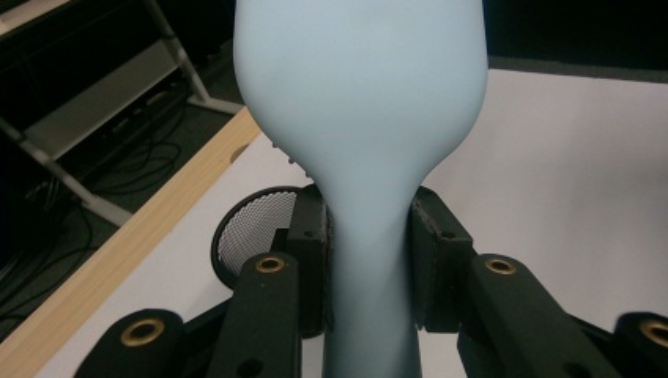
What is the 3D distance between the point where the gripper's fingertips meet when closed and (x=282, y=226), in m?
0.180

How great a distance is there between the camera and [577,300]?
0.268m

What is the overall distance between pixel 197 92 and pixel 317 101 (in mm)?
1985

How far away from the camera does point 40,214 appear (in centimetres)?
121.6

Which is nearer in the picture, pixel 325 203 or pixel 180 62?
pixel 325 203

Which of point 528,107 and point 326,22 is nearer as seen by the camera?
point 326,22

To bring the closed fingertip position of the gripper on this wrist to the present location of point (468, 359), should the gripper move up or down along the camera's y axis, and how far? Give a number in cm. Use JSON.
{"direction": "down", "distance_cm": 2.7}

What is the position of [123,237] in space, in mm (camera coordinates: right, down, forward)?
(-271, 62, 438)

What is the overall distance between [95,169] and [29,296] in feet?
2.185

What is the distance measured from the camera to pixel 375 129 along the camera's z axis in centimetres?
7.8

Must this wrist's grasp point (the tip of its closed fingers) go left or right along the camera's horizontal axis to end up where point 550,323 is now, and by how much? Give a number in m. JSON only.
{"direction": "right", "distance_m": 0.025}

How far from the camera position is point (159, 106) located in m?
1.985

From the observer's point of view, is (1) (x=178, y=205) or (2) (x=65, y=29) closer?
(1) (x=178, y=205)

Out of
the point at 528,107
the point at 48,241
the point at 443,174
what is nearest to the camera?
the point at 443,174

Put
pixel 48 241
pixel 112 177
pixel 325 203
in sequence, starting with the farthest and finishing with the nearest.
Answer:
1. pixel 112 177
2. pixel 48 241
3. pixel 325 203

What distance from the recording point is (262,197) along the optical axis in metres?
0.271

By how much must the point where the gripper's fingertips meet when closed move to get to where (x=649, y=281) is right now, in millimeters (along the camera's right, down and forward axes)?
(238, 65, 153)

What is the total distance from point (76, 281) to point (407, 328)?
46.4 centimetres

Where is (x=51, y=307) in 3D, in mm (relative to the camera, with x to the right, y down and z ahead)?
(-323, 136, 387)

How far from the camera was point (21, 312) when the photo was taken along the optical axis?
1222mm

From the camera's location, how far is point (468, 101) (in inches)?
3.01

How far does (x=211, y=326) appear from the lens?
0.066 metres

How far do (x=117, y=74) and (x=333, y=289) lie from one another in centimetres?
182.5

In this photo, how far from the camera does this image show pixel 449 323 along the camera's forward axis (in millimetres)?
79

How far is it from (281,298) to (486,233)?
300 millimetres

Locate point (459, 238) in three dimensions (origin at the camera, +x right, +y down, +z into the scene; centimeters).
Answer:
(2.6, 1.0, 7.2)

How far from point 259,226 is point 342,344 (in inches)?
8.08
